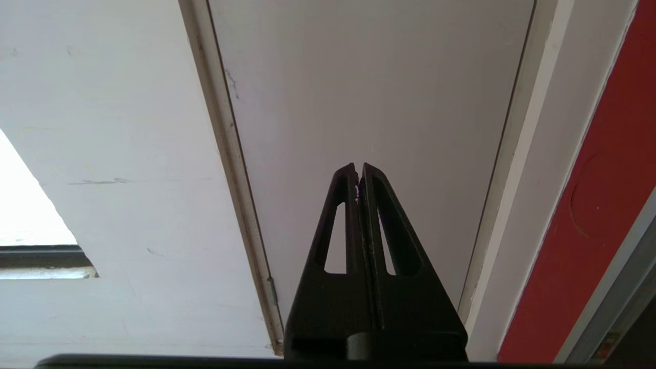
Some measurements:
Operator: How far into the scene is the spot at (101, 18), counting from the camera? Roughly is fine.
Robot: around 53 cm
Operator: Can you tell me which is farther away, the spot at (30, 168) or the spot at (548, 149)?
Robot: the spot at (30, 168)
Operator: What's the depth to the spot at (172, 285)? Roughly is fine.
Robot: around 88 cm
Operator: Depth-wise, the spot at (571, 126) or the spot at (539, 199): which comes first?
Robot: the spot at (571, 126)
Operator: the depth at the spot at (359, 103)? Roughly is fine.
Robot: around 61 cm
